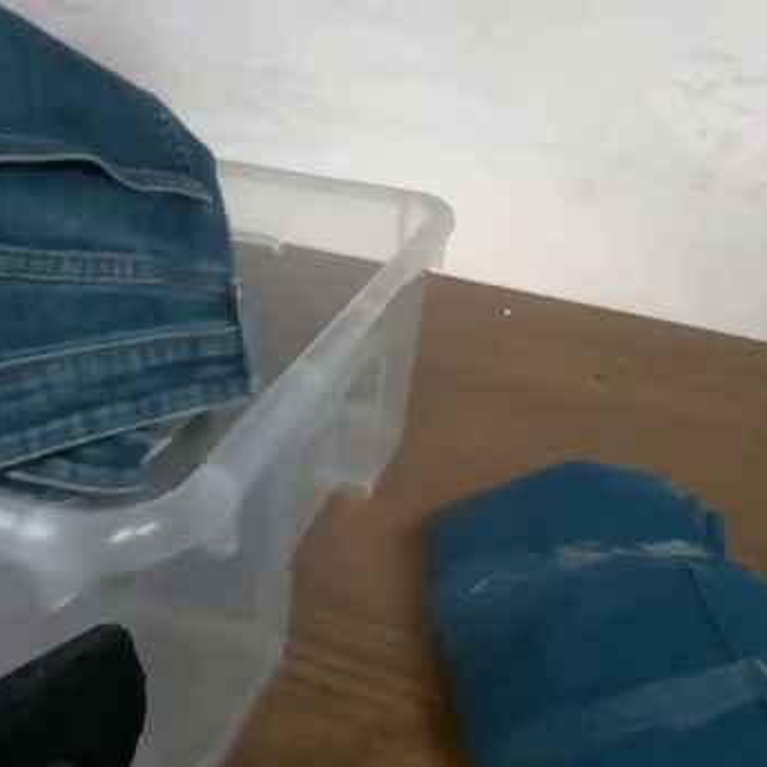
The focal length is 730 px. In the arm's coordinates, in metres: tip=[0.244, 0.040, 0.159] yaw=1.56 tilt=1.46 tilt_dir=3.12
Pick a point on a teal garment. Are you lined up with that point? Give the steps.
Teal garment: at (654, 681)
Where the gripper would land if lowered vertically: below the picture
Error right in the picture ~ 0.064 m
Error up in the picture ~ 0.083 m
Picture right, in the arm's axes = (cos(yaw), sin(yaw)) = (cos(1.56), sin(1.56)) = (0.011, 1.000)
Picture up, in the arm's axes = (-sin(yaw), cos(yaw)) = (-1.000, 0.011)
Move = error right * picture right + error up * picture up = 0.064 * (0.011, 1.000) + 0.083 * (-1.000, 0.011) = (-0.082, 0.065) m
Goal = tip + move = (0.244, 0.040) + (-0.082, 0.065) = (0.162, 0.105) m
Distance to move = sqrt((-0.082)**2 + 0.065**2) = 0.105 m
Lined up (within 0.02 m)? 0.105 >= 0.02, so no
